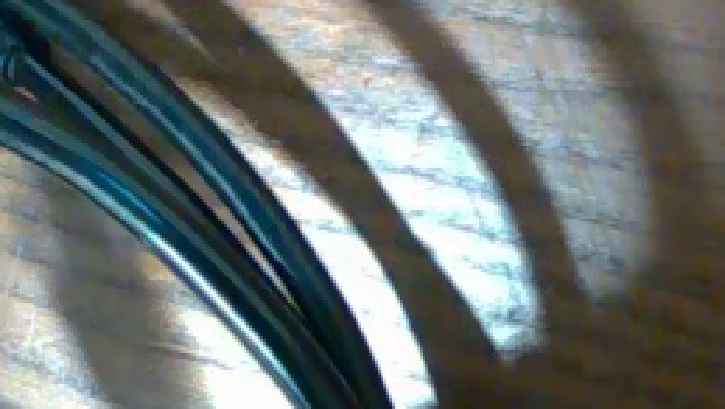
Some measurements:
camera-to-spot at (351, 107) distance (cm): 9.3
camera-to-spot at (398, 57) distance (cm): 9.0
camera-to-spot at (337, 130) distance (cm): 9.3
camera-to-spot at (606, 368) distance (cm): 8.7
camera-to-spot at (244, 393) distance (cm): 10.4
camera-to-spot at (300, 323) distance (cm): 8.8
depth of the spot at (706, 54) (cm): 7.8
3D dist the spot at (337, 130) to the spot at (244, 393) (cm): 3.3
